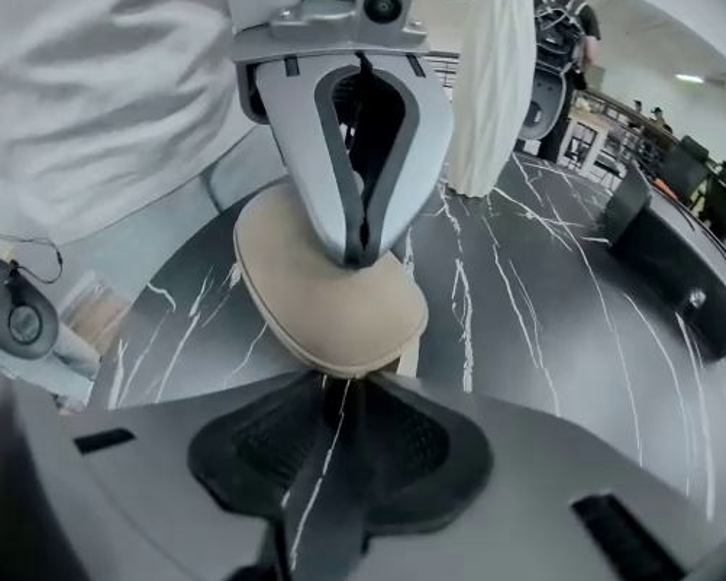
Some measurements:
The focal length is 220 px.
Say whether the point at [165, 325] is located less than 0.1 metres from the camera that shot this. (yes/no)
no

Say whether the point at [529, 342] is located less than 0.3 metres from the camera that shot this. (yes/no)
yes

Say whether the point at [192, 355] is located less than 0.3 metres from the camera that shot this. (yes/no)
yes

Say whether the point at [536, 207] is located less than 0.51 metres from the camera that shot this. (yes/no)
yes

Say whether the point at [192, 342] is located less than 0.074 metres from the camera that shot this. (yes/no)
no

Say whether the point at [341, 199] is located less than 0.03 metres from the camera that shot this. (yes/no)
no

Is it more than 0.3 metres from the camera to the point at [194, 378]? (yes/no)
no

